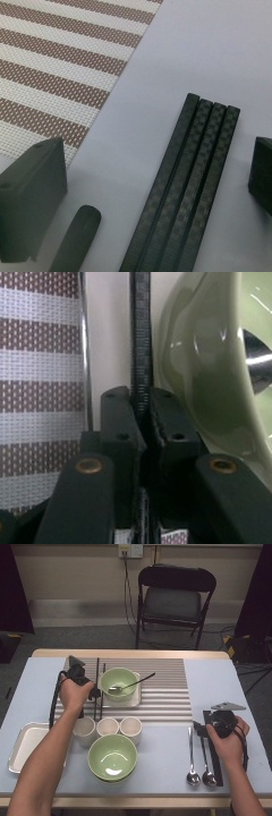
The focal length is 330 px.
The distance from the camera to point x=5, y=311 comes out to 11.2 cm.
The distance from the camera to point x=23, y=462 comes out to 11.5 cm.
The distance from the camera to point x=72, y=368 comes out to 12.6 cm.
The distance from the camera to point x=122, y=523 comes out to 8.2 cm.
The distance from the camera to point x=203, y=382 comes out to 9.4 cm.
The distance from the camera to point x=218, y=468 comes out to 7.4 cm.
The camera depth at point x=65, y=287 is 12.5 cm.
